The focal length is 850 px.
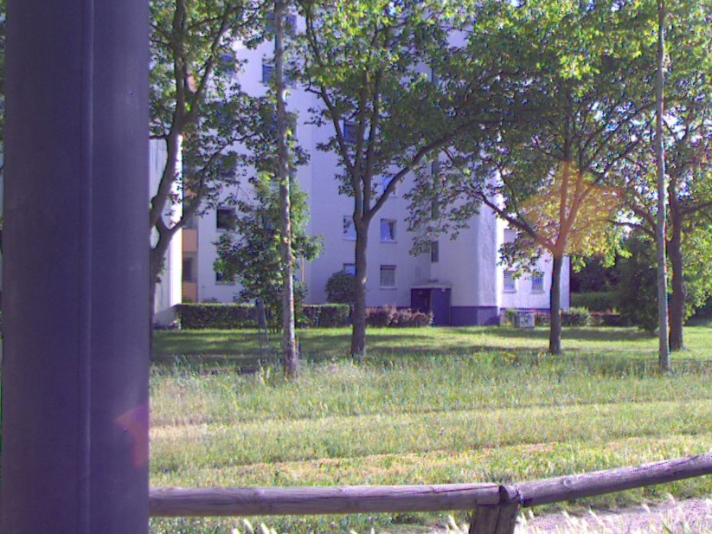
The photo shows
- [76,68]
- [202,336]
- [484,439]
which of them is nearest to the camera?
[76,68]

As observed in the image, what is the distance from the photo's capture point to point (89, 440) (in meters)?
7.93

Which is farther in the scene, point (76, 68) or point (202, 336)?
point (202, 336)

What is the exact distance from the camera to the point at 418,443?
8504mm

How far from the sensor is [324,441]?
8.39m

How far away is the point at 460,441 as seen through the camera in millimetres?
8336

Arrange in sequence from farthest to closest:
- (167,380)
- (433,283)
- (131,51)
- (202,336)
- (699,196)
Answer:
1. (433,283)
2. (699,196)
3. (202,336)
4. (167,380)
5. (131,51)

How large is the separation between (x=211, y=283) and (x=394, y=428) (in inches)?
1527

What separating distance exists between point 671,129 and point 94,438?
34.8m

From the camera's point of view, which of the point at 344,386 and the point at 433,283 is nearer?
the point at 344,386

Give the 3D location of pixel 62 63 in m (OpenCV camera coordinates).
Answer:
(-0.62, -0.42, 1.88)

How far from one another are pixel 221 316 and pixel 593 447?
35377 millimetres

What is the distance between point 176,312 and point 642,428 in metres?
34.3

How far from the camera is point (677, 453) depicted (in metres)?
7.49

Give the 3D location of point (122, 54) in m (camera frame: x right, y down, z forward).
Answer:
(-0.53, -0.46, 2.00)

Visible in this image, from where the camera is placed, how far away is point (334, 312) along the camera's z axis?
148 feet

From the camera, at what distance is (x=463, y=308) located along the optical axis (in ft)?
168

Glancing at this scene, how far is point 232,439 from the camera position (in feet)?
27.4

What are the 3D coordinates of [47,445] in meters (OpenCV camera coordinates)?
(-2.71, 1.52, 7.67)

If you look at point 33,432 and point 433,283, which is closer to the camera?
point 33,432

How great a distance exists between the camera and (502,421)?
380 inches

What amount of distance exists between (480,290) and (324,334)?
1943 cm

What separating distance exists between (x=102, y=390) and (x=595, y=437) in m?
6.40
